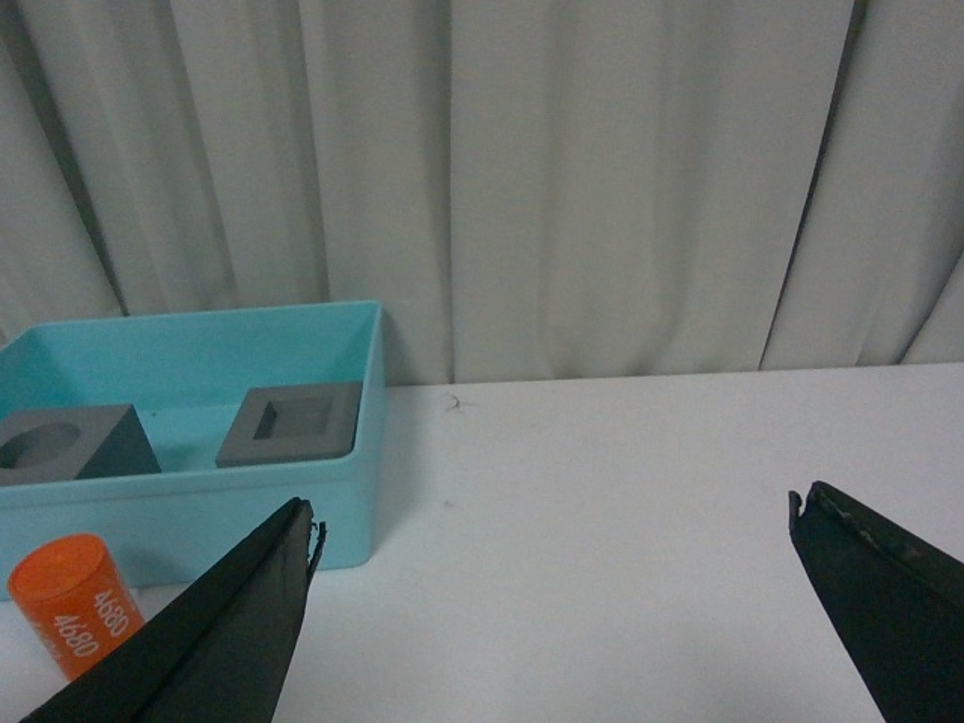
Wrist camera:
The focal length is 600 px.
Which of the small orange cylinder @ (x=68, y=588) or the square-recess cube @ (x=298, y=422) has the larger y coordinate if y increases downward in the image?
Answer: the small orange cylinder
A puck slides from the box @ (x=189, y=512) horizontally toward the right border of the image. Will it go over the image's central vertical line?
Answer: yes
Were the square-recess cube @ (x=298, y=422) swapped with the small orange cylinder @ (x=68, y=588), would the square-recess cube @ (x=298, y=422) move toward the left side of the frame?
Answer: yes
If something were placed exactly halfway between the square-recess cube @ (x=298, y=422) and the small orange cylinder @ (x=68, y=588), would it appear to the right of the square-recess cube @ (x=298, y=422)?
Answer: no
